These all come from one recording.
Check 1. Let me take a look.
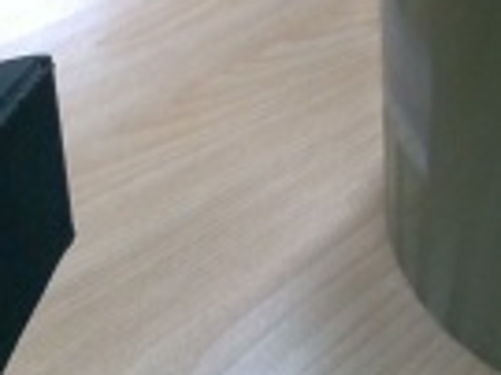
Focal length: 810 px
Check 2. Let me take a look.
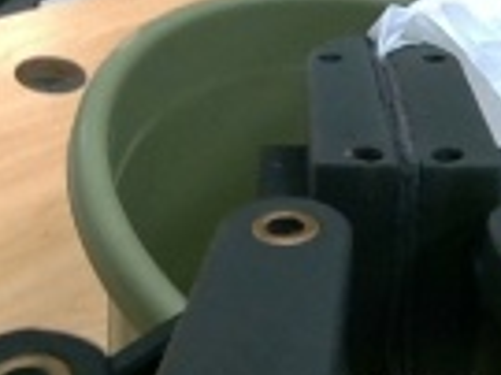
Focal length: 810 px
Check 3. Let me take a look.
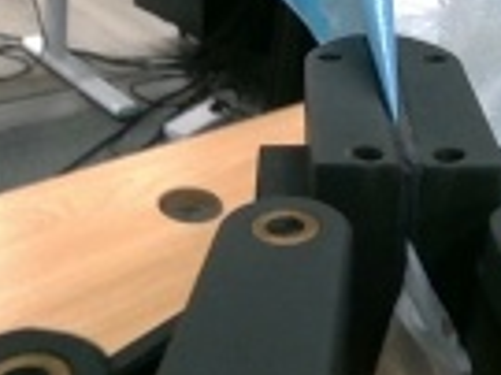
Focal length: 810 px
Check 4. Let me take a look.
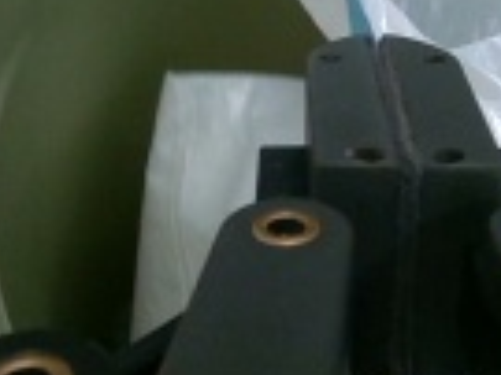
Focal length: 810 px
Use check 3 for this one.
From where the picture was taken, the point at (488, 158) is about 8.6 cm away.
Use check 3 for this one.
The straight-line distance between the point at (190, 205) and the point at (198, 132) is 140.5 cm.
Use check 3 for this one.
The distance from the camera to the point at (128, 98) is 209.7 cm.
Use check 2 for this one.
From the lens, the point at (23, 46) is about 60.3 cm away.
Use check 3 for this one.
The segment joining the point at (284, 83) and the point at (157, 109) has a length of 40.7 cm.
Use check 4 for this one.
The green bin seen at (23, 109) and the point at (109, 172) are 5.5 cm apart.
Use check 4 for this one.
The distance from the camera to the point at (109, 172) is 22.4 cm.
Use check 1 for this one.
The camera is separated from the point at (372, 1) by 40.1 cm.
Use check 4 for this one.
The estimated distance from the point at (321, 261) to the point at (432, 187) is 1.9 cm.
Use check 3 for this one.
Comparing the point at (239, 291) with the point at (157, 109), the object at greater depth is the point at (157, 109).
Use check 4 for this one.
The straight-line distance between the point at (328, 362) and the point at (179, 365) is 1.1 cm.
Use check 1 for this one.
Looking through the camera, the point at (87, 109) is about 36.4 cm away.
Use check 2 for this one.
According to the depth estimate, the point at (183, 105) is 27.6 cm from the camera.
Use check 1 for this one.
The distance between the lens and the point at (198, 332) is 29.3 cm.
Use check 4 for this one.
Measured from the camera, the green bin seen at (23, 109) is 17.1 cm away.
